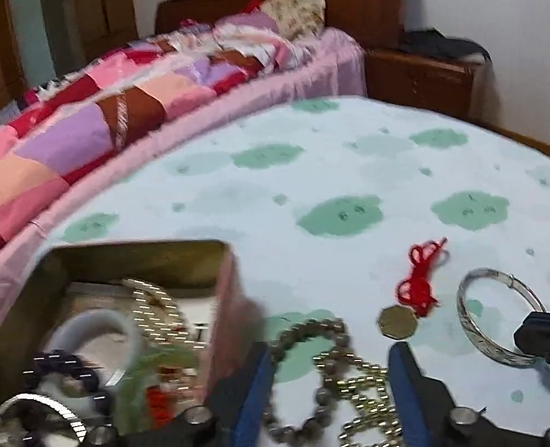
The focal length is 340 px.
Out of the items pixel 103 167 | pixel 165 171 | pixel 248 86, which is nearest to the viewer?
pixel 165 171

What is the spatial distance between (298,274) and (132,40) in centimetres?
370.3

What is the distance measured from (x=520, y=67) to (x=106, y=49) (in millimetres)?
3376

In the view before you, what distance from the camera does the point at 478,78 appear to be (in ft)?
4.044

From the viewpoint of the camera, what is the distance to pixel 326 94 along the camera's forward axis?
4.327 feet

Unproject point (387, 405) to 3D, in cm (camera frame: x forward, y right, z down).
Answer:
(13.9, 5.2, 8.7)

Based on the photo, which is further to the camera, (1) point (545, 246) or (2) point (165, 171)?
(2) point (165, 171)

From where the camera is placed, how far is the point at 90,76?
3.315ft

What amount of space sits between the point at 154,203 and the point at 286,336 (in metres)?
0.193

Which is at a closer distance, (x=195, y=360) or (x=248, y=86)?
(x=195, y=360)

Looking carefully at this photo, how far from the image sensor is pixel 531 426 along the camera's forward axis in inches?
4.28

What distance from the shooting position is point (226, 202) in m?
0.292

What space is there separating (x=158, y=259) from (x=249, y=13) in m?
1.864

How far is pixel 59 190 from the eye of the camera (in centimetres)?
69.4

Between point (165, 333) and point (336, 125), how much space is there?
0.292 m

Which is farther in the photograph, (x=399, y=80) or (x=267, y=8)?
(x=267, y=8)

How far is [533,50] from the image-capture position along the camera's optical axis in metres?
1.163

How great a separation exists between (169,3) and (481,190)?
2.895 m

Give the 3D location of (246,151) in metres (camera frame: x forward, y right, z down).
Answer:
(0.354, -0.031, -0.077)

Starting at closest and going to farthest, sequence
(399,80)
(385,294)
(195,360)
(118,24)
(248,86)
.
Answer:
(195,360) → (385,294) → (248,86) → (399,80) → (118,24)

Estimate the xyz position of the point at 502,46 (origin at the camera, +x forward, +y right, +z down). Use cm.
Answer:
(126.4, 109.3, -95.6)

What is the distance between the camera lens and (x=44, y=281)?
200mm

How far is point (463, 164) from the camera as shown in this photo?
11.36 inches
